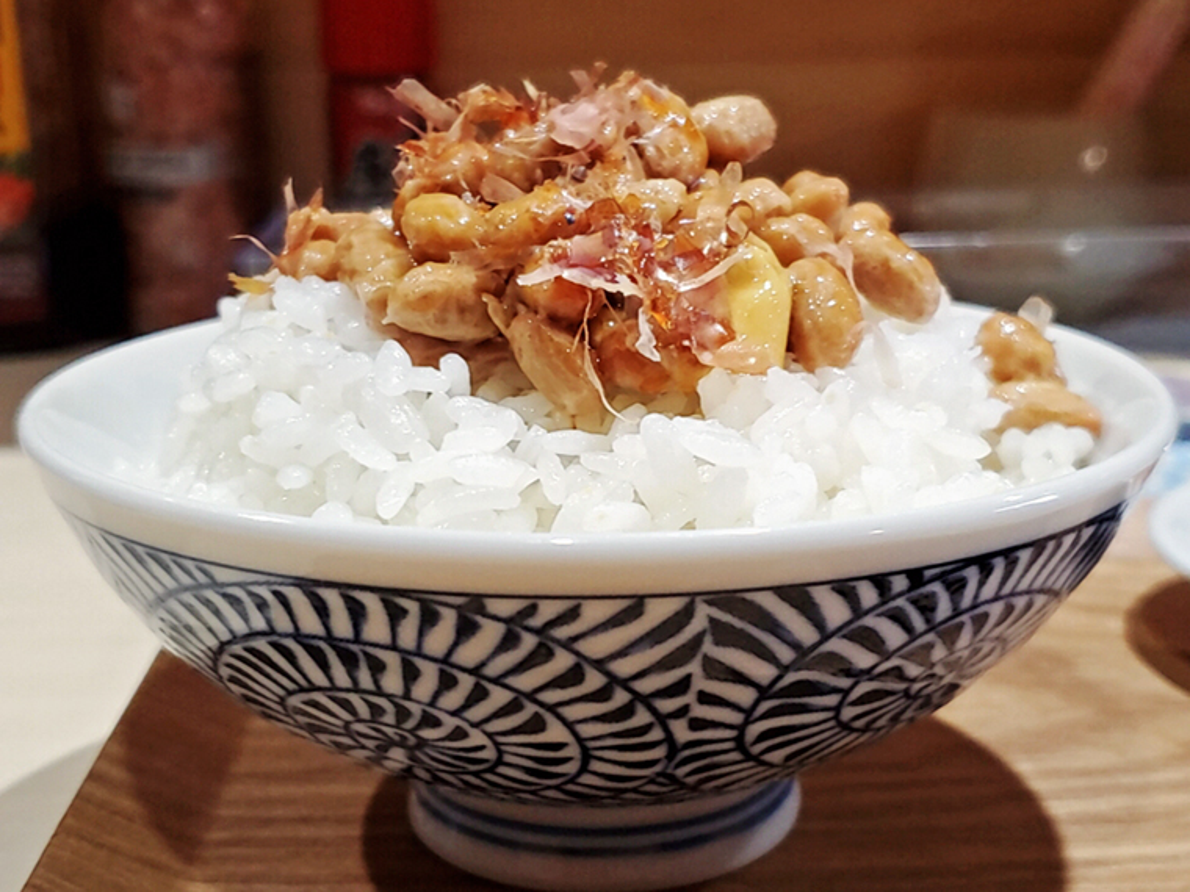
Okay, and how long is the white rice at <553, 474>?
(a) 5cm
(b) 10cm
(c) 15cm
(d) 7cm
b

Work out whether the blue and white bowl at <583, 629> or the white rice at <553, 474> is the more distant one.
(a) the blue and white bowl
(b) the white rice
b

